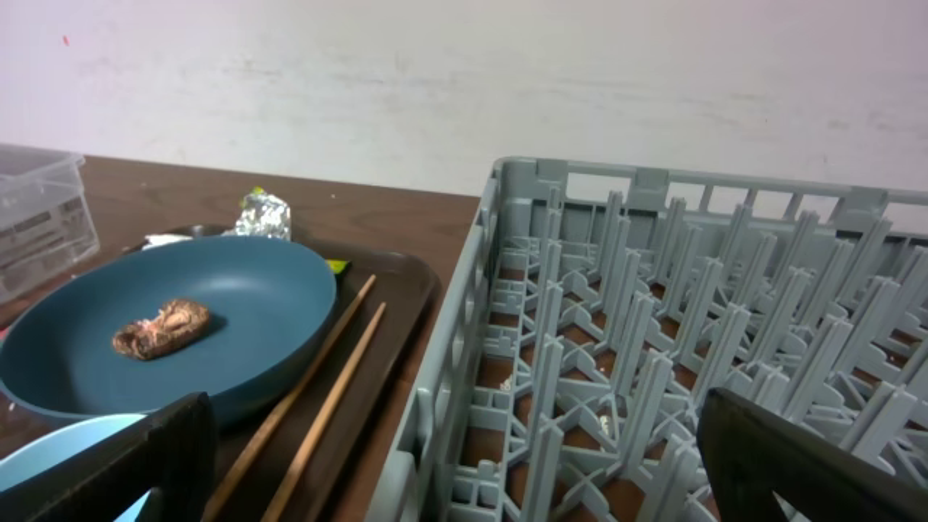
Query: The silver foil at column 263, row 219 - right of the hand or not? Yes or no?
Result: No.
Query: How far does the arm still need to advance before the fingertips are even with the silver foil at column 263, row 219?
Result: 37.5cm.
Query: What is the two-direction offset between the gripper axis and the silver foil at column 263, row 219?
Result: 20.1cm left and 8.9cm down.
